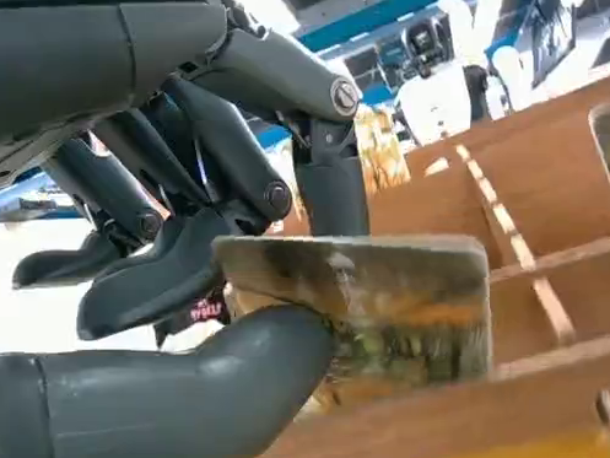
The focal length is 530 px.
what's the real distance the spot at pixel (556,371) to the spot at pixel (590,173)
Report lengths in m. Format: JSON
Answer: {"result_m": 0.138}
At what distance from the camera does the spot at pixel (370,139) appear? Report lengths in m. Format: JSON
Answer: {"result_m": 0.219}
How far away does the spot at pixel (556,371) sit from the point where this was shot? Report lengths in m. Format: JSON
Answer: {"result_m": 0.098}
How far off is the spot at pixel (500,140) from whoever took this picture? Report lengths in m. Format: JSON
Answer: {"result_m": 0.214}
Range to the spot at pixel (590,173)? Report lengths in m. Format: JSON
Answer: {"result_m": 0.208}
